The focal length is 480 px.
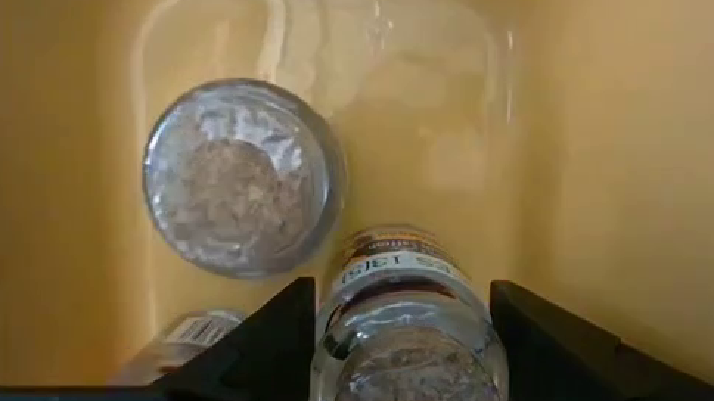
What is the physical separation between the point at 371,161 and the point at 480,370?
7.3cm

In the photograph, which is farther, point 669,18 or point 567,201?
point 567,201

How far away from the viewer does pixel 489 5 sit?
13.2cm

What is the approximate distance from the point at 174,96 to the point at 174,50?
13 millimetres

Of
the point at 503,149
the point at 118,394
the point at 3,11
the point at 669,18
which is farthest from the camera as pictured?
the point at 503,149

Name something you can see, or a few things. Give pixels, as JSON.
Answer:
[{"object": "small clear spice jar", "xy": [406, 350]}]

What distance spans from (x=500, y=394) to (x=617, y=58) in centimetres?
6.7

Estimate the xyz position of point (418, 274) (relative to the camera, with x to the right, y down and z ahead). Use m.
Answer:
(0.012, 0.015, 0.093)

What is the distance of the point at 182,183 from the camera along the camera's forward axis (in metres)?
0.084

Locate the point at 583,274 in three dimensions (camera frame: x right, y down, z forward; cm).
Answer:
(5.0, 1.6, 10.5)

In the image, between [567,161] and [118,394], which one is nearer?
[118,394]

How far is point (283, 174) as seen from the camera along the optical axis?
0.282 ft

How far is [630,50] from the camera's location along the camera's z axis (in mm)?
90

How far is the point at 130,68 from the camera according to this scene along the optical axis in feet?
0.442

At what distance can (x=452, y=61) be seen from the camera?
135 mm

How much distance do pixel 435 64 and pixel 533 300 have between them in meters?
0.073

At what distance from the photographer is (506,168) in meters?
0.135

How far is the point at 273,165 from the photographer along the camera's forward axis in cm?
8.5
